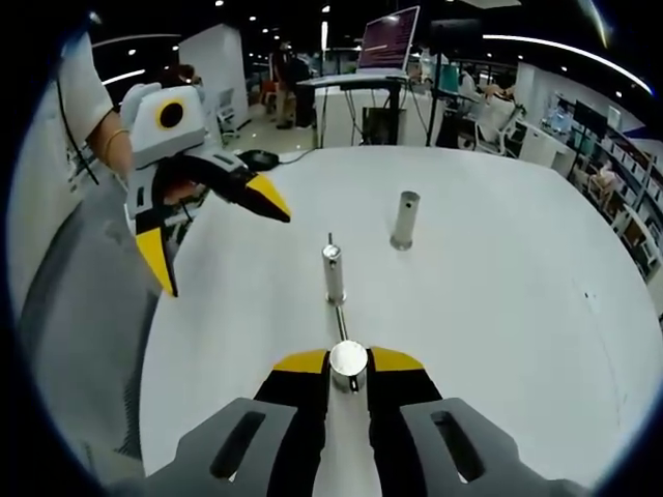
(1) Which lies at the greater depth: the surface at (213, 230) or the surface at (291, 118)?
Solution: the surface at (291, 118)
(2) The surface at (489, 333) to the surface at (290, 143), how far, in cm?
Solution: about 302.1 centimeters
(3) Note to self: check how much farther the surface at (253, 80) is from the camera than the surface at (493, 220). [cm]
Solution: about 313.6 centimeters
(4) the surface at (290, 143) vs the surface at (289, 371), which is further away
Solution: the surface at (290, 143)
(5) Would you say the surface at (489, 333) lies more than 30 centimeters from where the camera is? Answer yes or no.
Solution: no
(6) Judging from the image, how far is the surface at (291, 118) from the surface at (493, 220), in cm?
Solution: about 408.7 centimeters
